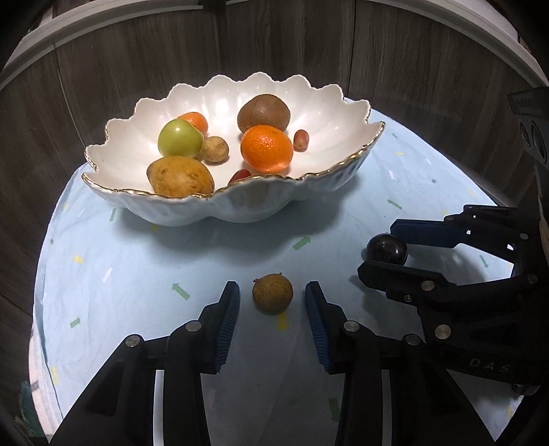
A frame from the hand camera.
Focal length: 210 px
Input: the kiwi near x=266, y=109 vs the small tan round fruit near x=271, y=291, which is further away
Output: Of the kiwi near x=266, y=109 and the small tan round fruit near x=271, y=291, the more remote from the camera is the kiwi.
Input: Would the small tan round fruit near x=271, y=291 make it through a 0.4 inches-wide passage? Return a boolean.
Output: false
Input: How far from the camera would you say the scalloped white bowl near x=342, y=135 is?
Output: The scalloped white bowl near x=342, y=135 appears at a camera distance of 7.5 inches.
